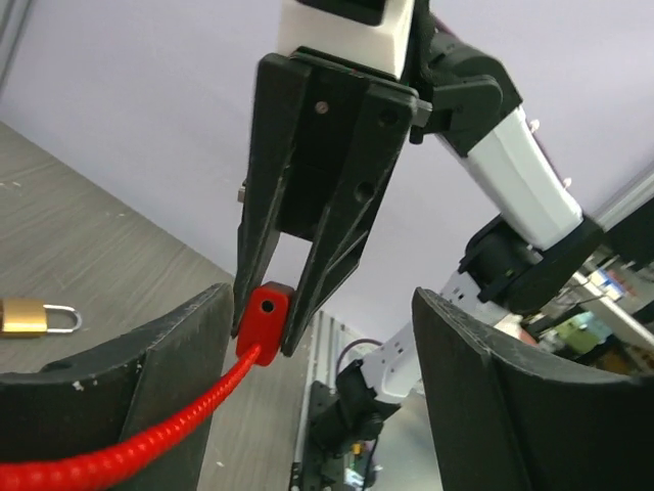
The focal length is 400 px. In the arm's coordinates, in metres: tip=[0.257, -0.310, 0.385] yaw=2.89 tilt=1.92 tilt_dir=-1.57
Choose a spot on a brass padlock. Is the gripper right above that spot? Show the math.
Brass padlock: at (24, 316)
Spot straight below the gripper: (262, 363)
Gap right in the picture ≈ -0.167 m
Gap up in the picture ≈ 0.235 m
Picture right, in the arm's axes = (cos(yaw), sin(yaw)) = (cos(2.89), sin(2.89)) = (-0.969, 0.249)
Picture up, in the arm's axes = (-sin(yaw), cos(yaw)) = (-0.249, -0.969)
Move = gap right × picture right + gap up × picture up = -0.167 × (-0.969, 0.249) + 0.235 × (-0.249, -0.969) = (0.103, -0.269) m
Goal = tip + move = (0.257, -0.310) + (0.103, -0.269) = (0.360, -0.579) m
Length of the move = √(0.103² + (-0.269)²) = 0.288 m
Lined up (within 0.02 m)? 0.288 ≥ 0.02, so no
